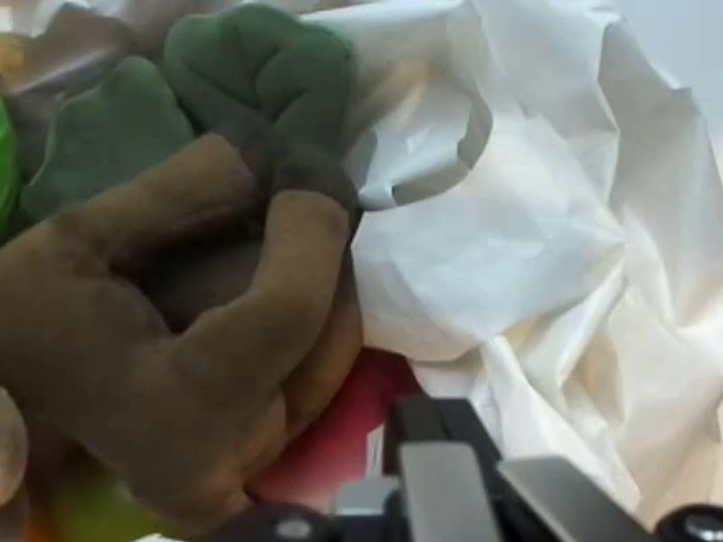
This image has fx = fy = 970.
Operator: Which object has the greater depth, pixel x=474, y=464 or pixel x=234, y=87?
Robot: pixel x=234, y=87
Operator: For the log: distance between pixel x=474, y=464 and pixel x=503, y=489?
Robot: 0.5 cm
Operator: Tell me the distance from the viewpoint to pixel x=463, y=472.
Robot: 13.2 cm
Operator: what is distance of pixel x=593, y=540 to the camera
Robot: 11.2 cm
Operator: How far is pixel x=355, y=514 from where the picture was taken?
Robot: 12.8 cm
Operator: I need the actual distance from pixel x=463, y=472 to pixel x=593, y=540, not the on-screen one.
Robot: 2.4 cm
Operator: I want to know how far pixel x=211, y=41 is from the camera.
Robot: 27.1 cm
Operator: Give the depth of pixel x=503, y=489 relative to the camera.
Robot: 13.5 cm
